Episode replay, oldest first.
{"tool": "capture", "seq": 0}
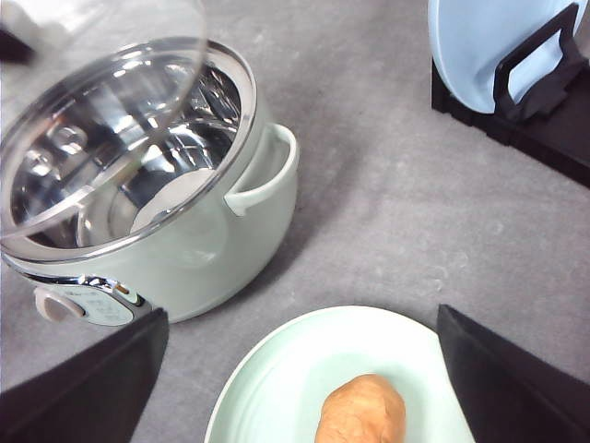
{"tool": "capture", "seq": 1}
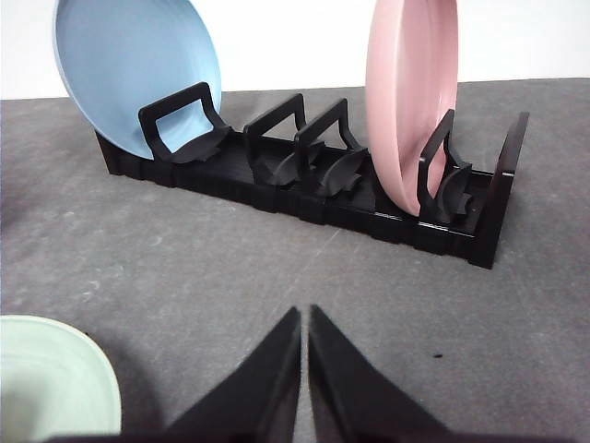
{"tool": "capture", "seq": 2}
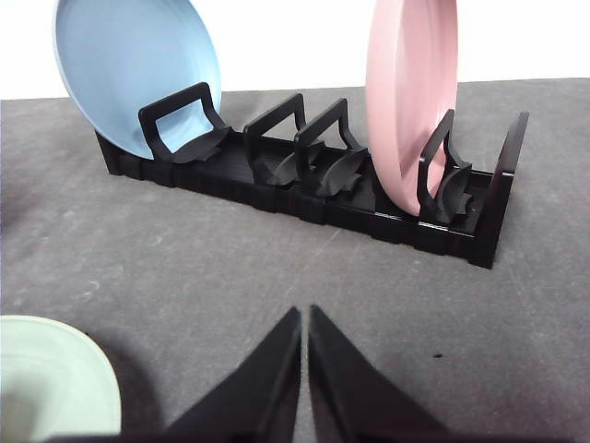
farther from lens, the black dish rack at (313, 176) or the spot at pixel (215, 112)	The spot at pixel (215, 112)
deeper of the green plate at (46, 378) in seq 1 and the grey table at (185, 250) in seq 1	The grey table
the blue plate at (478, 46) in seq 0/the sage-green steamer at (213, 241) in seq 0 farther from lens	The blue plate
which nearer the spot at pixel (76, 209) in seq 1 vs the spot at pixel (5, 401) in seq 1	The spot at pixel (5, 401) in seq 1
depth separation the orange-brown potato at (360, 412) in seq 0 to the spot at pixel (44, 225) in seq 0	10.5 cm
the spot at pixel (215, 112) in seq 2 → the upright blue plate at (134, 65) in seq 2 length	9.7 cm
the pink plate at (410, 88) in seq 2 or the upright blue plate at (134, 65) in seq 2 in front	The pink plate
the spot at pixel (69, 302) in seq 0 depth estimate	30.6 cm
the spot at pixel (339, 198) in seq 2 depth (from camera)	38.5 cm
